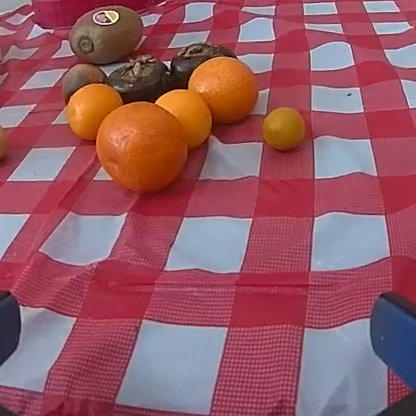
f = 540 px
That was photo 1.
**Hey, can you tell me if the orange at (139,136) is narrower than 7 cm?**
yes

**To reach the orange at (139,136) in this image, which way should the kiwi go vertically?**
down

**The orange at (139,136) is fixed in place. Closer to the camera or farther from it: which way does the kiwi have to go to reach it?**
closer

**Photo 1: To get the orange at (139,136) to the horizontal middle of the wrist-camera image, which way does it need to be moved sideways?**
right

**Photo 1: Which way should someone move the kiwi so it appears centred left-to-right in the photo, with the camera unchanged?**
right

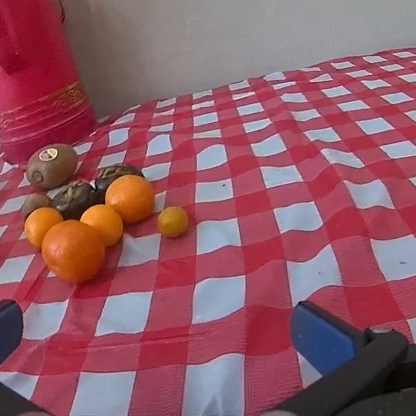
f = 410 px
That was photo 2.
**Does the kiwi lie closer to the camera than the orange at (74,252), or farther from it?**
farther

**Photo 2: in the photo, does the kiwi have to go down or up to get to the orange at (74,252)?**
down

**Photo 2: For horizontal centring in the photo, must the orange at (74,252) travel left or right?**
right

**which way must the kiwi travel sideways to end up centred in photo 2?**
right

